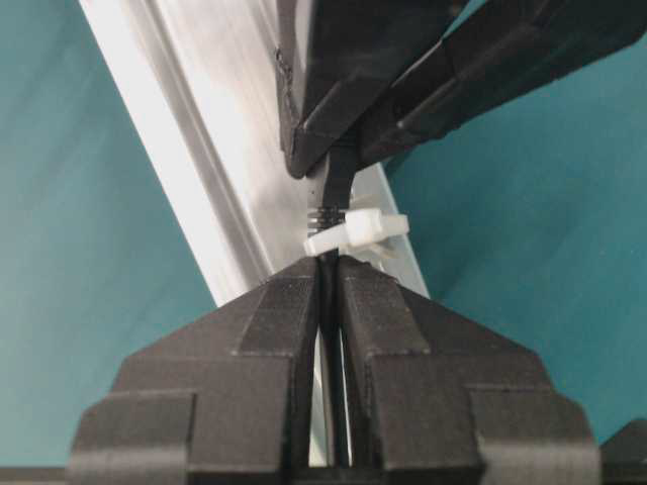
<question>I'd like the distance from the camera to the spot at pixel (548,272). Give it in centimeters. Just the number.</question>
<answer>23.1</answer>
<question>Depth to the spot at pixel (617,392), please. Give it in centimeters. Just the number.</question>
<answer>24.3</answer>
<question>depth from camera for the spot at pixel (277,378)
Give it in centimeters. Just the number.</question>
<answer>8.7</answer>
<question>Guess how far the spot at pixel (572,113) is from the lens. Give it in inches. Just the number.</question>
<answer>8.7</answer>
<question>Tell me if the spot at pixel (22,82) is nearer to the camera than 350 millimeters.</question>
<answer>yes</answer>
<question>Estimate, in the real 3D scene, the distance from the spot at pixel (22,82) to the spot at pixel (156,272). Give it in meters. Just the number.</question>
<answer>0.071</answer>
